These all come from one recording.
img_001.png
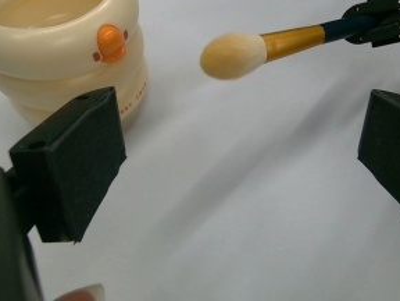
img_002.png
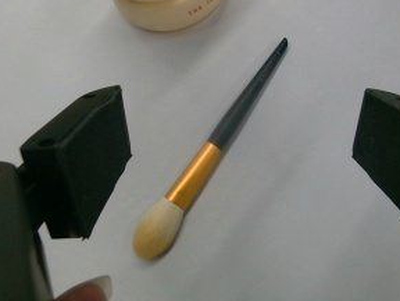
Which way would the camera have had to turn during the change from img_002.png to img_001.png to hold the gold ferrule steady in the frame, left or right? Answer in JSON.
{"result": "right"}
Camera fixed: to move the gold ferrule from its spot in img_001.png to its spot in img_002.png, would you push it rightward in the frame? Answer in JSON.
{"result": "no"}
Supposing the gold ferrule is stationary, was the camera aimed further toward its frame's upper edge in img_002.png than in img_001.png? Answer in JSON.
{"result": "yes"}
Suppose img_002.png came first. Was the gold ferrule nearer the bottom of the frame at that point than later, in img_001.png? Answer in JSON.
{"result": "yes"}
